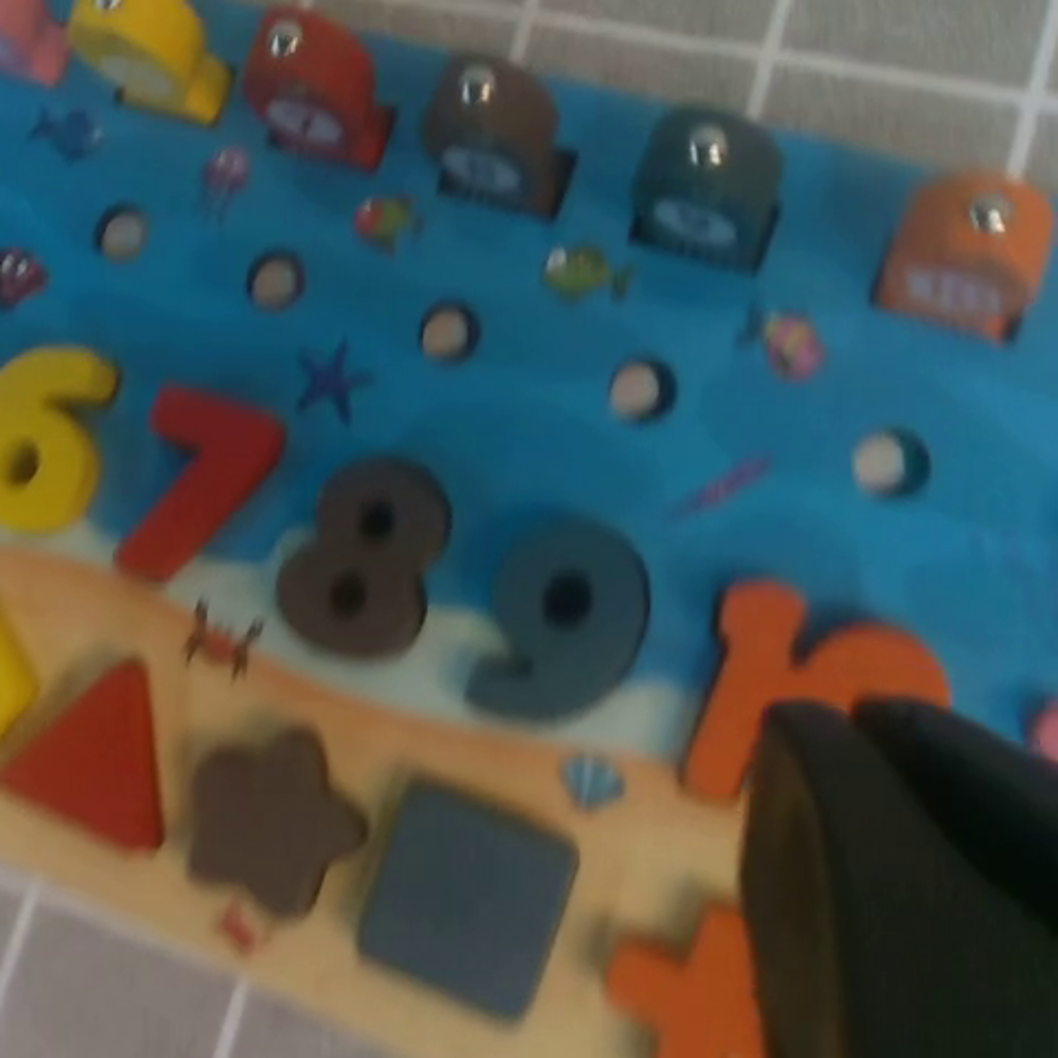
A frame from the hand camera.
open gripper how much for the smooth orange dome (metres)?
0.023
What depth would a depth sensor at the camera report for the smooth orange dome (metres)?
0.211
